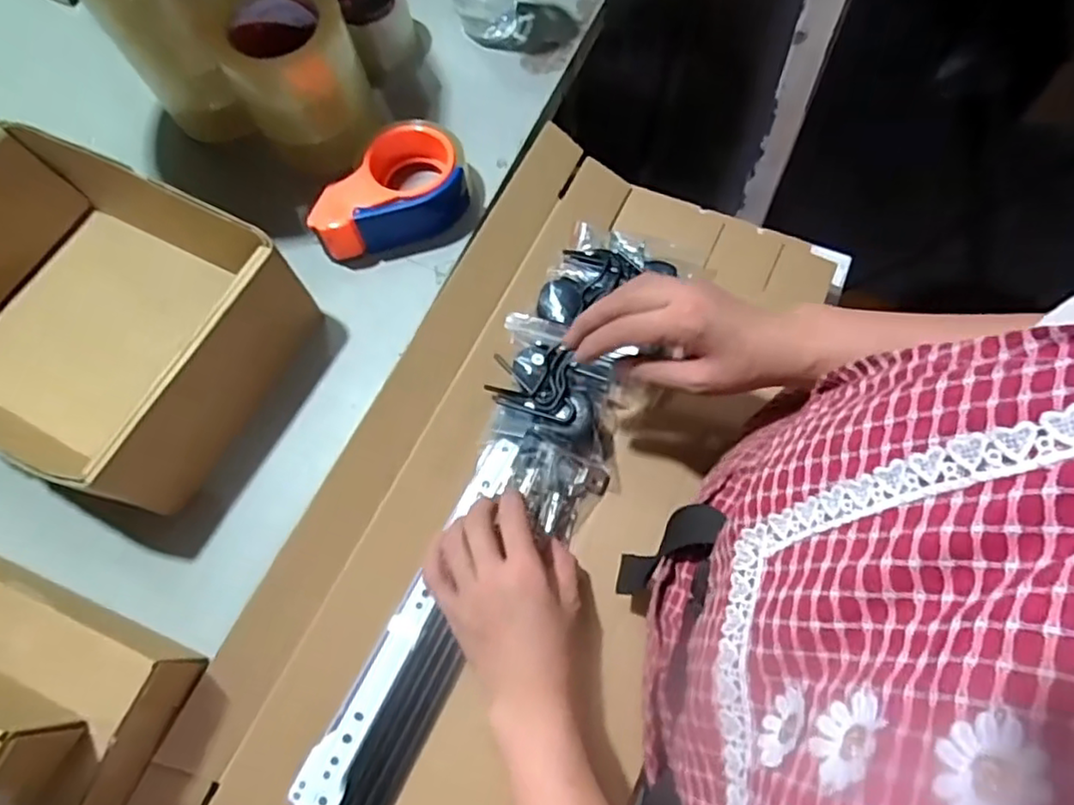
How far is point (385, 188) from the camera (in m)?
0.573
